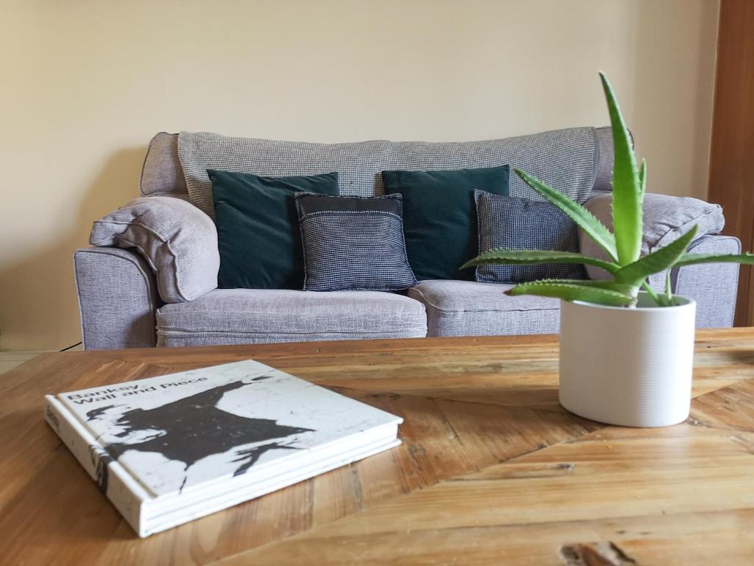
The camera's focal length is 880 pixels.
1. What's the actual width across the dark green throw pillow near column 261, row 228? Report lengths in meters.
From the image, the width of the dark green throw pillow near column 261, row 228 is estimated at 0.35 m.
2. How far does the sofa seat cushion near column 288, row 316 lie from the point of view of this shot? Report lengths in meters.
The z-distance from the camera to the sofa seat cushion near column 288, row 316 is 2.31 m.
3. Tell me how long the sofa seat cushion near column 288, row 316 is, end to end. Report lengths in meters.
At full length, the sofa seat cushion near column 288, row 316 measures close to 0.70 m.
